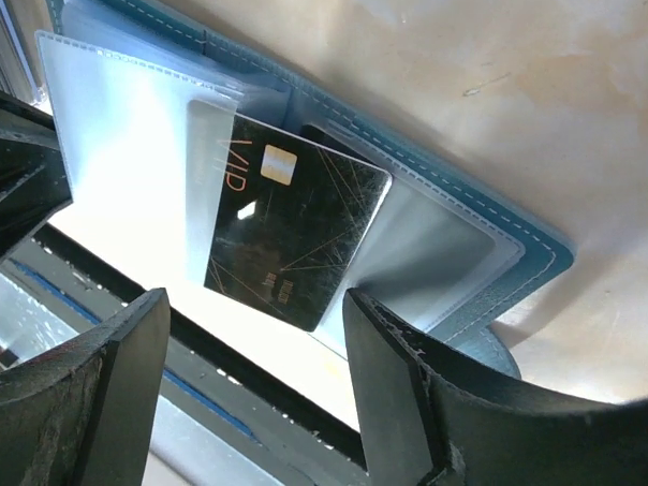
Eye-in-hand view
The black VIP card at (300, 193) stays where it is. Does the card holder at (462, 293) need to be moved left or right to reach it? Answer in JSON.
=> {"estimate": "left"}
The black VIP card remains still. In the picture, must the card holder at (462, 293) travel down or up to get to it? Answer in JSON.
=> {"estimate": "up"}
